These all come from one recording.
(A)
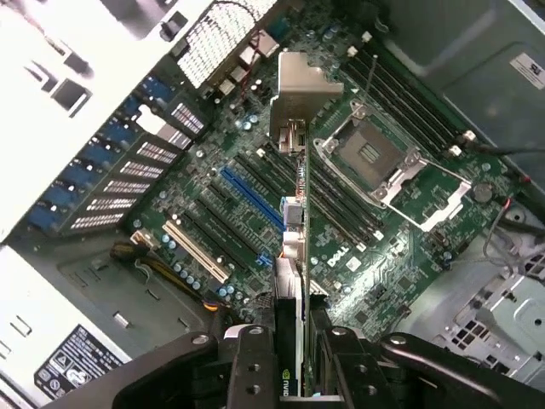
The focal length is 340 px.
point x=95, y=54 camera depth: 368 millimetres
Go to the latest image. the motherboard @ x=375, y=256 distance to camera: 354 millimetres
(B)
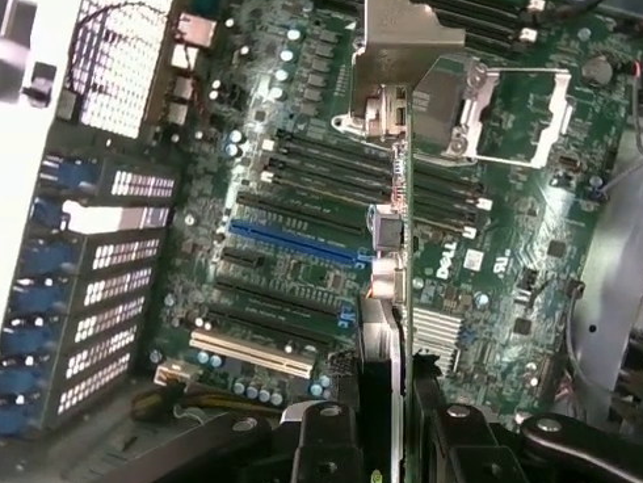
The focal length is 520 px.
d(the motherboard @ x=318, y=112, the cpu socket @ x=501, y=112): 127 millimetres
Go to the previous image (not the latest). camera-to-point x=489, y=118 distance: 317 millimetres
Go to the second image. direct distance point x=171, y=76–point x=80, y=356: 182 millimetres
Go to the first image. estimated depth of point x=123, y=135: 239 millimetres
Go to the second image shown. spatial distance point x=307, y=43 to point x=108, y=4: 138 millimetres
